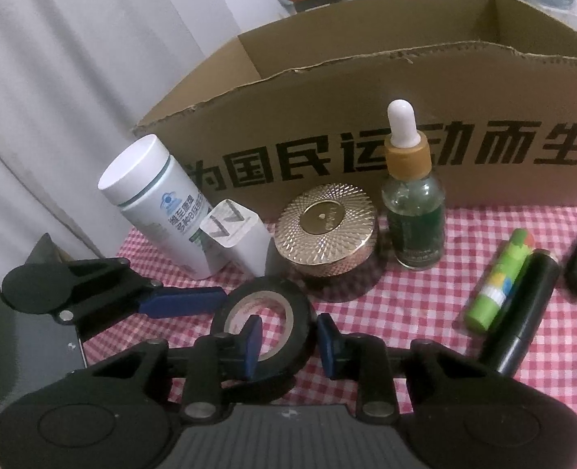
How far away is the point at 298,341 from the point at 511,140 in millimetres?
156

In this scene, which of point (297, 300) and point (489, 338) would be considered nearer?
point (489, 338)

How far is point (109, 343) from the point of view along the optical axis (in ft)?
0.72

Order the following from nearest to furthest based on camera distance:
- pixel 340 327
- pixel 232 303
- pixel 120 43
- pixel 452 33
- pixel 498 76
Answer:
1. pixel 498 76
2. pixel 340 327
3. pixel 232 303
4. pixel 452 33
5. pixel 120 43

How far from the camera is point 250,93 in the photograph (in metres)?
0.15

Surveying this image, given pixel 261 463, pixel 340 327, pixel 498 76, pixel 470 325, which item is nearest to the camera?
pixel 261 463

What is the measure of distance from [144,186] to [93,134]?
1.06 metres

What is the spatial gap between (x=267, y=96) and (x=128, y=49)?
1.24m

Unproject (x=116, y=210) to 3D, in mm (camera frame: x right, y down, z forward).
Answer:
(-677, -100, 1064)

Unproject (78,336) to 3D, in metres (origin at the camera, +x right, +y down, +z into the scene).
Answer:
(-0.094, 0.044, 0.106)

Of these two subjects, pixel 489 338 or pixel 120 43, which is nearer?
pixel 489 338

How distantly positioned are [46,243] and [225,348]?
2.796 feet

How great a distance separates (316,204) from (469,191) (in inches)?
3.80

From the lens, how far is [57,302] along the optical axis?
11.5 centimetres

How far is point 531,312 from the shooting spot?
10.5 centimetres

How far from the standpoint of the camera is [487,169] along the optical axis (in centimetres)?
14.6

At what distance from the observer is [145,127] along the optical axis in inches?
7.15

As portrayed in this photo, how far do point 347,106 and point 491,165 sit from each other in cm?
8.9

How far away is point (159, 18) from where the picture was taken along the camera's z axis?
102.1 centimetres

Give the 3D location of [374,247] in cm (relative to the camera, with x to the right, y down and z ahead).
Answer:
(4.4, 0.7, 15.3)

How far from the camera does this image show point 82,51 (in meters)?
0.79

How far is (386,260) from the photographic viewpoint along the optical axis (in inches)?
6.91

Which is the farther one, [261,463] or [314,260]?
[314,260]
